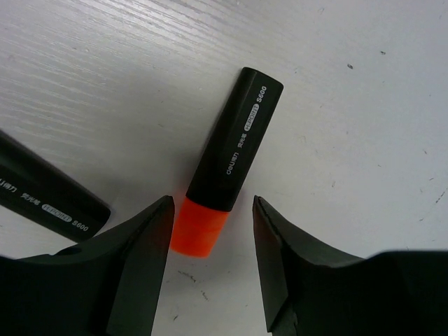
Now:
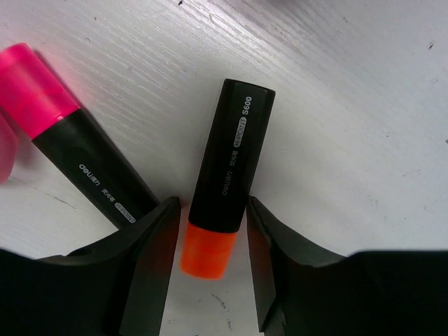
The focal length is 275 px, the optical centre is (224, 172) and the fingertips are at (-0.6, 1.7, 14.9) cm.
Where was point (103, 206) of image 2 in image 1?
[28, 212]
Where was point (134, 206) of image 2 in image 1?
[68, 205]
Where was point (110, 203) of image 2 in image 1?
[35, 206]
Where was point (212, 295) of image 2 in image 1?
[178, 271]
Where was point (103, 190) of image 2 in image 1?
[23, 195]
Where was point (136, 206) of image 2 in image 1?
[72, 204]
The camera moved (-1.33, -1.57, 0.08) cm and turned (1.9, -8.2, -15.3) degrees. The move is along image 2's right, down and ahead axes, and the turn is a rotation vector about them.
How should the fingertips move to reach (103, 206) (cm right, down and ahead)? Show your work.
Match in image 1: (28, 212)
Lens distortion: small
Corrected for the turn = (28, 212) rotated by (-1.9, 8.2, 15.3) degrees = (77, 174)
Shift in y = 174 - 206 = -32 px
Pixels from centre = 174 - 172 = 2 px
Depth = (focal length · move down - pixels from centre · move ahead) / shift = (275 · (-1.57) - 2 · 0.08) / (-32) = (-431.75 - 0.16) / (-32) = -431.91 / (-32) = 13.5 cm
Right of the camera = (x - centre x) · depth / focal length = (103 - 224) · 13.5 / 275 = -5.9 cm
Down from the camera = (y - centre y) · depth / focal length = (206 - 172) · 13.5 / 275 = 1.7 cm
From the fingertips = (right, down, depth) - fingertips = (-5.9, 1.7, 13.5) - (-0.6, 1.7, 14.9) = (-5.3, 0.0, -1.4) cm
Would closing now pinch that exact spot? no
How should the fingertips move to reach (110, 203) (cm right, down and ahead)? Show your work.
Match in image 1: (35, 206)
Lens distortion: small
Corrected for the turn = (35, 206) rotated by (-1.9, 8.2, 15.3) degrees = (84, 170)
Shift in y = 170 - 203 = -33 px
Pixels from centre = 170 - 172 = -2 px
Depth = (focal length · move down - pixels from centre · move ahead) / shift = (275 · (-1.57) - (-2) · 0.08) / (-33) = (-431.75 - (-0.16)) / (-33) = -431.59 / (-33) = 13.1 cm
Right of the camera = (x - centre x) · depth / focal length = (110 - 224) · 13.1 / 275 = -5.4 cm
Down from the camera = (y - centre y) · depth / focal length = (203 - 172) · 13.1 / 275 = 1.5 cm
From the fingertips = (right, down, depth) - fingertips = (-5.4, 1.5, 13.1) - (-0.6, 1.7, 14.9) = (-4.8, -0.2, -1.8) cm
Would closing now pinch that exact spot? maybe
